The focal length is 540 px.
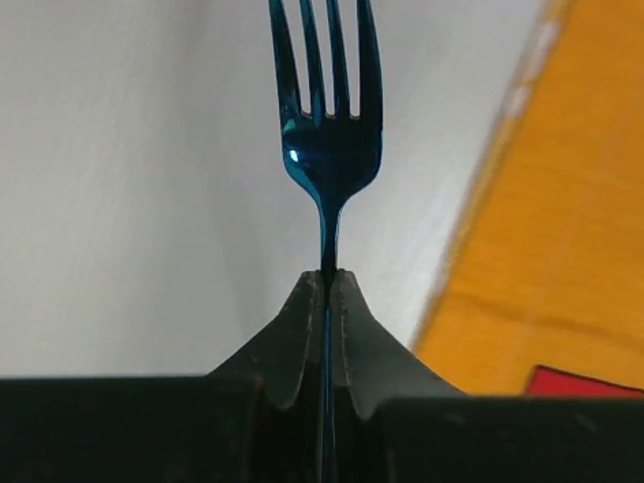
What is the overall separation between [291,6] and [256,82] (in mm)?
34

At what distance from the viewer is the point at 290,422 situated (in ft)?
0.14

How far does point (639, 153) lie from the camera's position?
0.793 feet

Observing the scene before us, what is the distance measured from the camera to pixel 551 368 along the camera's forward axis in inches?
11.06

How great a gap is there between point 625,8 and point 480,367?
0.18 meters

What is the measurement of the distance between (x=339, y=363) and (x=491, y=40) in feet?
0.60

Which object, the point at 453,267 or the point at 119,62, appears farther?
the point at 453,267

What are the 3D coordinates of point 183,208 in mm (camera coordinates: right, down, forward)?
(-60, -14, 233)

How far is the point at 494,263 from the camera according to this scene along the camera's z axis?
256mm

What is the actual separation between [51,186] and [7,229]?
28 millimetres

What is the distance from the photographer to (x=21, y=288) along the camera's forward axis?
239 mm

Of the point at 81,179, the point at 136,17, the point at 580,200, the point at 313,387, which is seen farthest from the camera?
the point at 580,200

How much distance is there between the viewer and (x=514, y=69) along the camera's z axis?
8.81 inches

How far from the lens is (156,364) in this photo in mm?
260

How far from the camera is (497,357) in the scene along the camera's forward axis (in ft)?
0.90

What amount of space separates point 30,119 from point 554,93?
22.1 centimetres

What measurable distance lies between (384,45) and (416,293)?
0.377ft

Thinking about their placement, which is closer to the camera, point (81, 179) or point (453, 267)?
point (81, 179)

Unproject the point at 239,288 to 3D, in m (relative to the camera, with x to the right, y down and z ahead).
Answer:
(-0.038, 0.021, 0.249)

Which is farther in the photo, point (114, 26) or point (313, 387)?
point (114, 26)

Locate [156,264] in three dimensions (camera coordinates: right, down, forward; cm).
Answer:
(-7.4, 1.0, 24.1)

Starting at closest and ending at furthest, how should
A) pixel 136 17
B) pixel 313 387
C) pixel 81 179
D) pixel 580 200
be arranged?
pixel 313 387
pixel 136 17
pixel 81 179
pixel 580 200

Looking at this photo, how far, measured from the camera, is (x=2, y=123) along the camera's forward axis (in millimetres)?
213
